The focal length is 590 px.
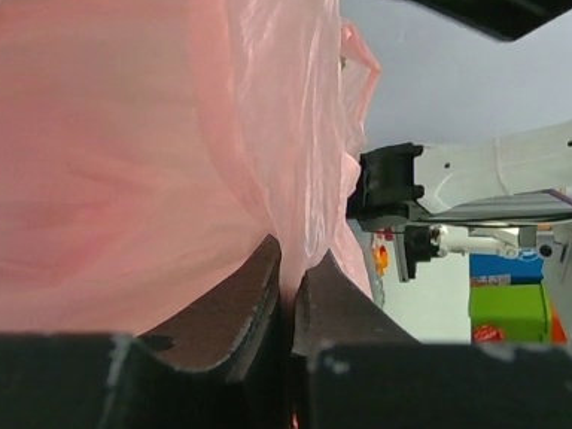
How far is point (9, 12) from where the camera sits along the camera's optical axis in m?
0.219

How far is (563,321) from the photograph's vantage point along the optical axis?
102.0cm

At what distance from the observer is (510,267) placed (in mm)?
3281

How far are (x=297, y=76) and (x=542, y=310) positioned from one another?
340.0 cm

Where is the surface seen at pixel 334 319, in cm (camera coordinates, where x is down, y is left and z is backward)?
(1.5, -0.7, -8.6)

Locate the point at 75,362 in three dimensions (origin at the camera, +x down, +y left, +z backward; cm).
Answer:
(0.8, 1.2, -3.4)

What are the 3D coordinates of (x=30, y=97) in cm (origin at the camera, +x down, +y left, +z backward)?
(-4.3, 9.4, -21.8)

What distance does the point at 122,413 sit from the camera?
3.4 cm

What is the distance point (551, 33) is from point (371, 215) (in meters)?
0.414

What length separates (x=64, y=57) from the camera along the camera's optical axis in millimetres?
218

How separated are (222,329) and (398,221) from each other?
57.3 cm

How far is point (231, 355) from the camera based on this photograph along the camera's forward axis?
0.071 m

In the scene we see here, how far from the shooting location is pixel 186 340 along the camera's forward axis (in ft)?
0.256

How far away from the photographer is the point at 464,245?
1.642 m

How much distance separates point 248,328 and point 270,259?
1.30 inches

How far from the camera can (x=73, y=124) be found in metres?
0.217

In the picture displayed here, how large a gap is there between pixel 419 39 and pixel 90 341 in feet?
2.898

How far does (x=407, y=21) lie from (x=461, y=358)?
870 mm
